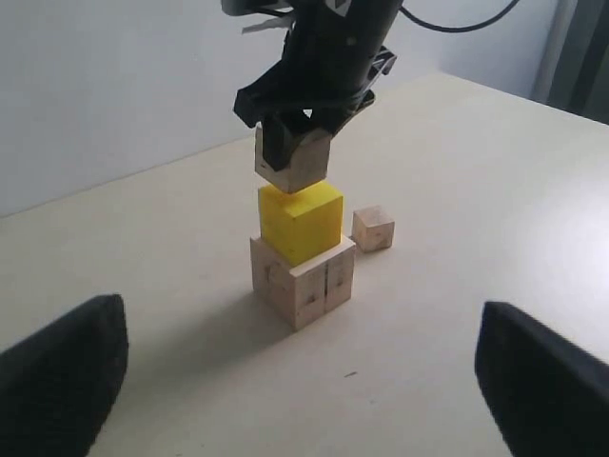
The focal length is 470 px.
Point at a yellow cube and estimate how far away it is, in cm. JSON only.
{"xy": [301, 223], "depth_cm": 42.6}
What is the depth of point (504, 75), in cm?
127.9
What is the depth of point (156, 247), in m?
0.597
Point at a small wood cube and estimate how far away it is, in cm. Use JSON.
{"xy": [373, 226], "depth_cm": 56.8}
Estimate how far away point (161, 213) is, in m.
0.657
